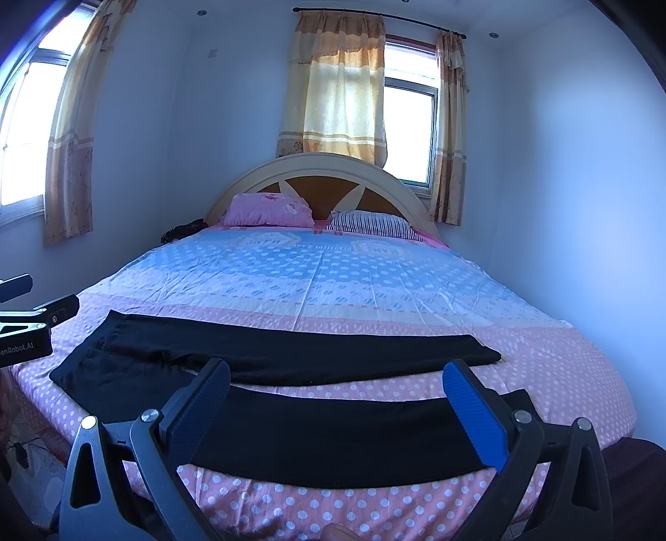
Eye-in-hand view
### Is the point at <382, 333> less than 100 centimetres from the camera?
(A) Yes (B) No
A

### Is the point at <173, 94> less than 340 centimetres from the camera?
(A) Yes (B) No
A

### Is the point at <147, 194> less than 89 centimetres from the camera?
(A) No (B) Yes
A

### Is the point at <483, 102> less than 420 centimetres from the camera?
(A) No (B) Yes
B

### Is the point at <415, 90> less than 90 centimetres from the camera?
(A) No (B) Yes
A

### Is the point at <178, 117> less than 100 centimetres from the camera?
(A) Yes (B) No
B

